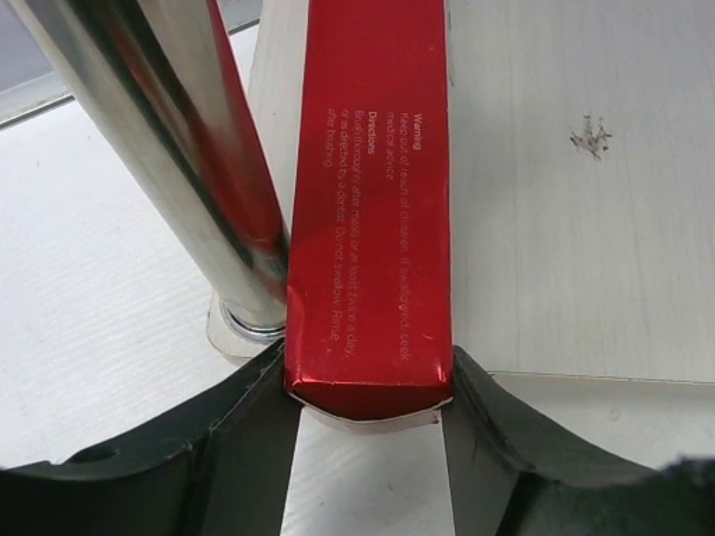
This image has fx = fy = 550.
The spot at pixel (531,35) sits deeper in the scene than the spot at pixel (129,438), by 139mm.
The picture puts the metal leg at (156,135) at a depth of 85mm.
Of the spot at pixel (323,466) and the spot at pixel (326,32), the one with the larger depth is the spot at pixel (323,466).
The spot at pixel (204,339) is at a depth of 243mm.
Measured point to point, the metal leg at (156,135) and the spot at pixel (200,156) are 9mm apart.
